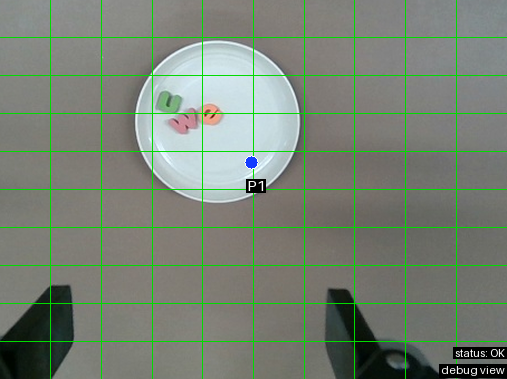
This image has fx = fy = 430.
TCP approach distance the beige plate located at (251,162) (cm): 38.8
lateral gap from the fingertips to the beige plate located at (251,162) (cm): right by 4.0
